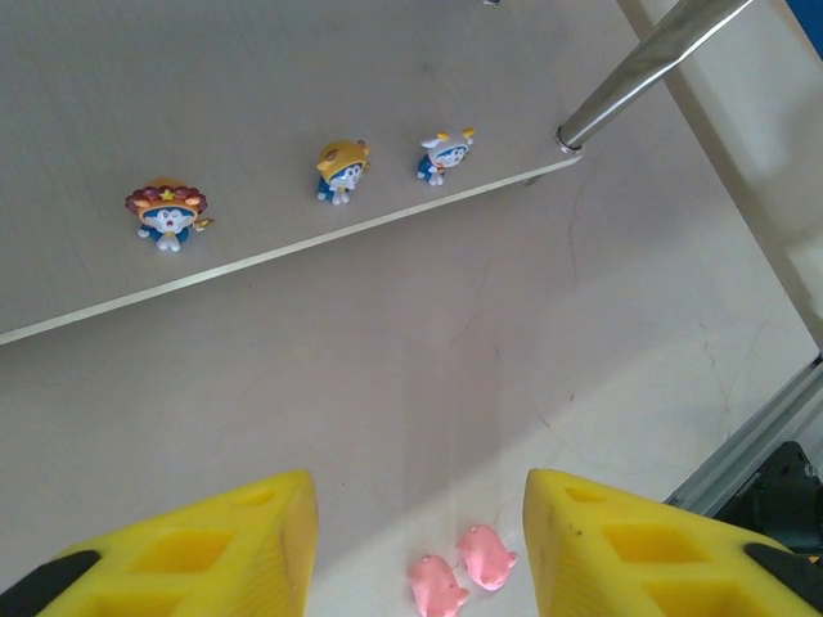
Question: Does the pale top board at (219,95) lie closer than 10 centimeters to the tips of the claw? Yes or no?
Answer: no

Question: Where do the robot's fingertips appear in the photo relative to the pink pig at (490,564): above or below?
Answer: In the photo, the robot's fingertips are above the pink pig at (490,564).

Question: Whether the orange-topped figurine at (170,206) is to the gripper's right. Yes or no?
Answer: no

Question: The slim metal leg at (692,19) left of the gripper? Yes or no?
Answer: no

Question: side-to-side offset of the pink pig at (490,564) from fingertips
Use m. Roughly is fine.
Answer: 0.05 meters to the right or so.

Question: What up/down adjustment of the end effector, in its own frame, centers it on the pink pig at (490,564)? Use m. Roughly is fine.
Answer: The gripper should go 0.24 meters down.

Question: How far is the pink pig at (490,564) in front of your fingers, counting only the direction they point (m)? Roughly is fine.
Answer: Close to 0.17 meters.

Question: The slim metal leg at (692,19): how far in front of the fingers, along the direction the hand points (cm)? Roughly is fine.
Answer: About 32 centimeters.

